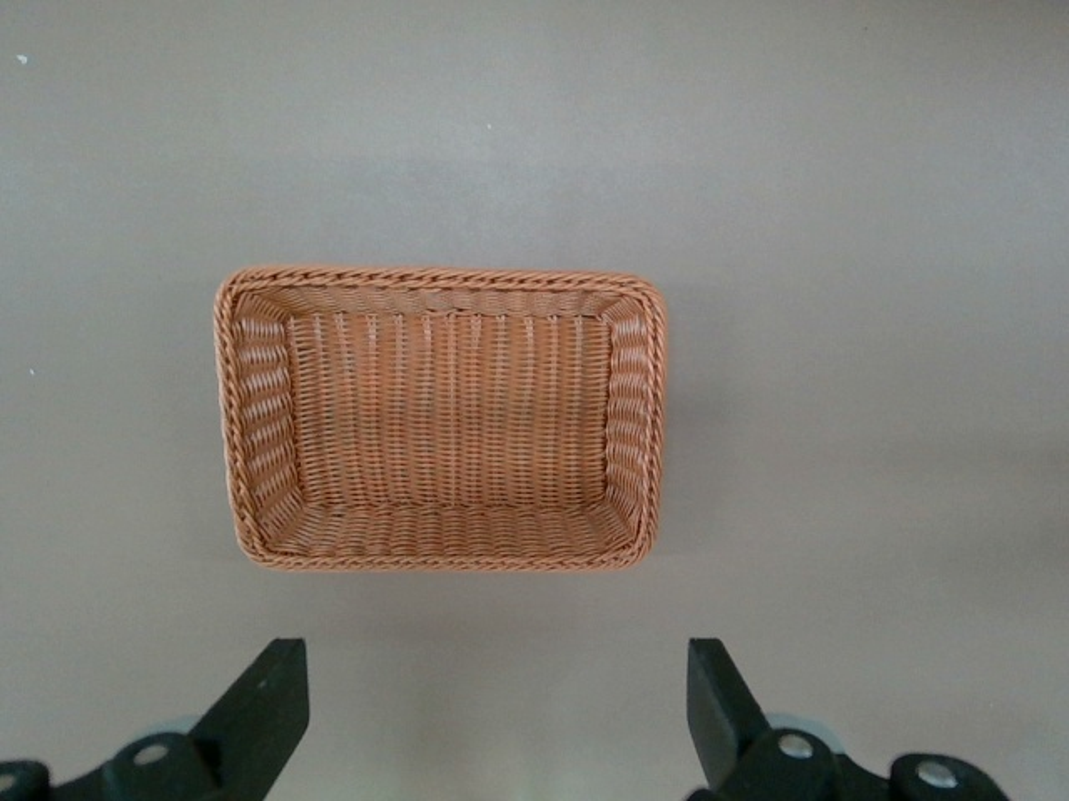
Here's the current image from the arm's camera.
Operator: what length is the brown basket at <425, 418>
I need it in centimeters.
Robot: about 34.1 cm
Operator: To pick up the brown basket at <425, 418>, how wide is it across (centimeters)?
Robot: about 24.0 cm
